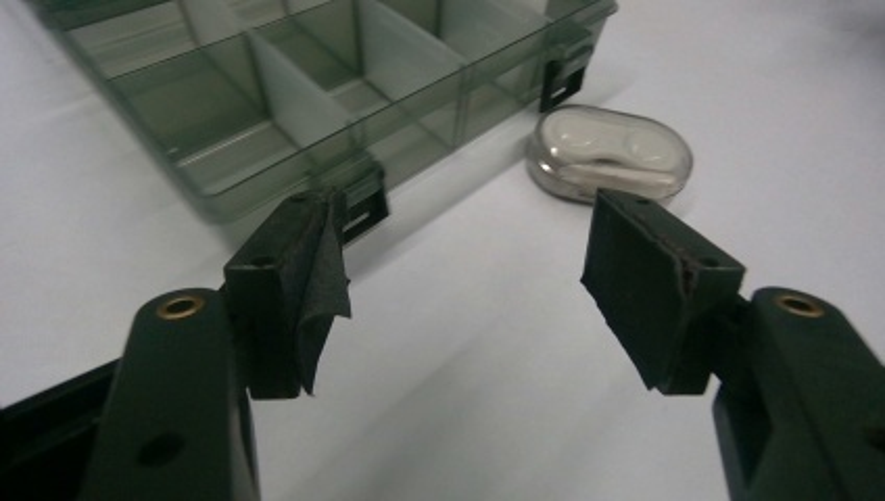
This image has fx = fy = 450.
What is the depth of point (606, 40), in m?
0.252
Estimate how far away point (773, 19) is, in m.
0.284
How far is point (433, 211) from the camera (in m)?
0.174
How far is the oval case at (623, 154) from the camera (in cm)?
17.8
